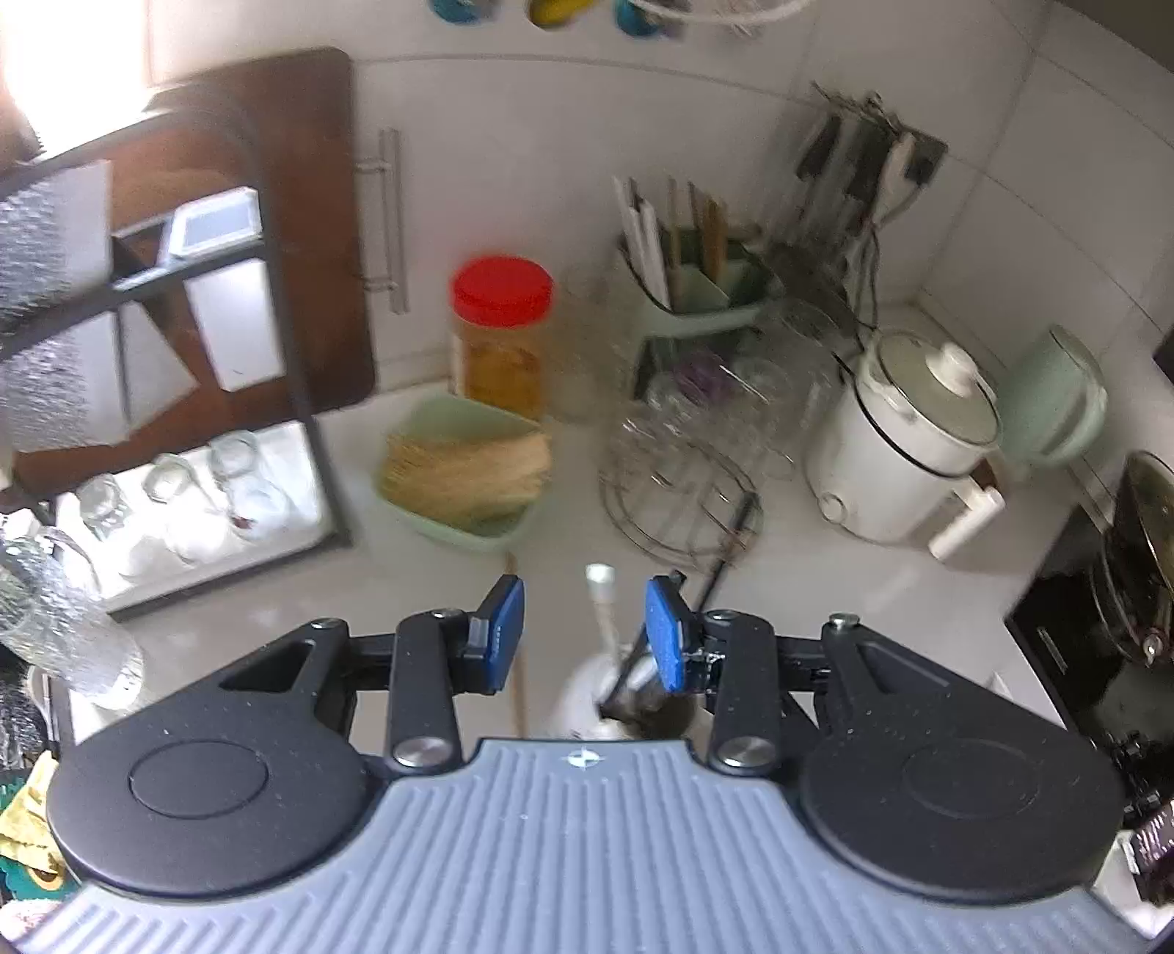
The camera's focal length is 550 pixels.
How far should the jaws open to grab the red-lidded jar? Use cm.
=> about 8.0 cm
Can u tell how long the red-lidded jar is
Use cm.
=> about 14.3 cm
